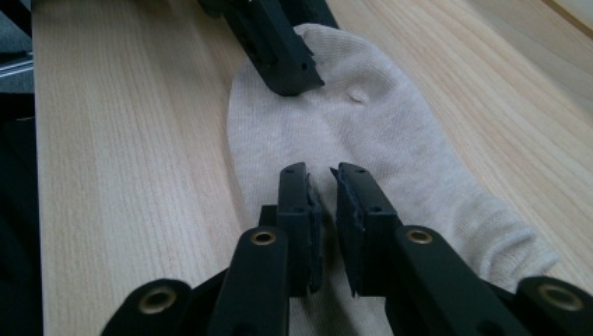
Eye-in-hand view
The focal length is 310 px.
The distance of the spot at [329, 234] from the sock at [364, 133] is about 4 cm.
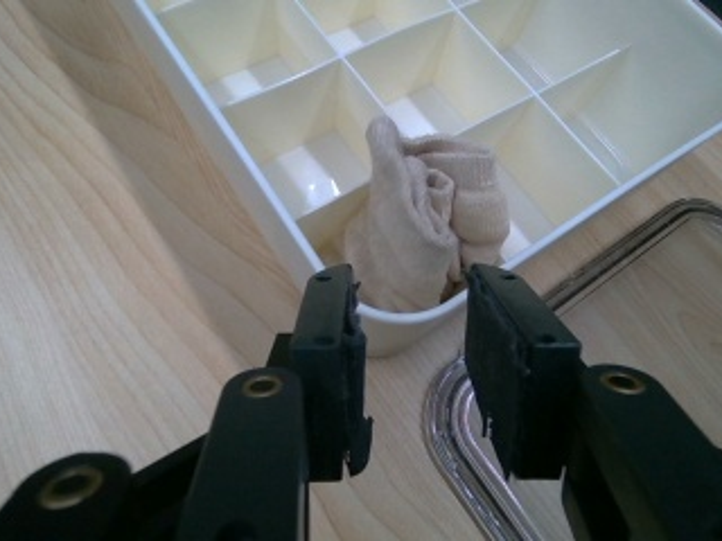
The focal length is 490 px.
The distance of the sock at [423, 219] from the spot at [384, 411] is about 9 cm.
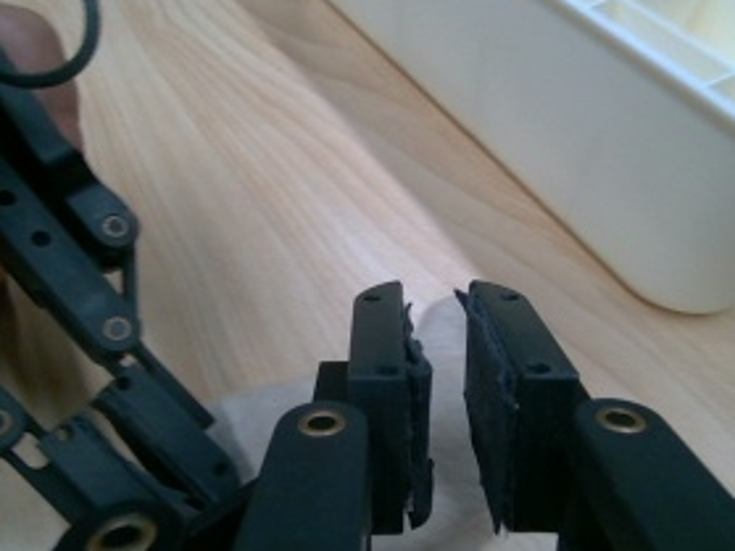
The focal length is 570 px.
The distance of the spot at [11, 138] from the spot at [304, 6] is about 22 cm.
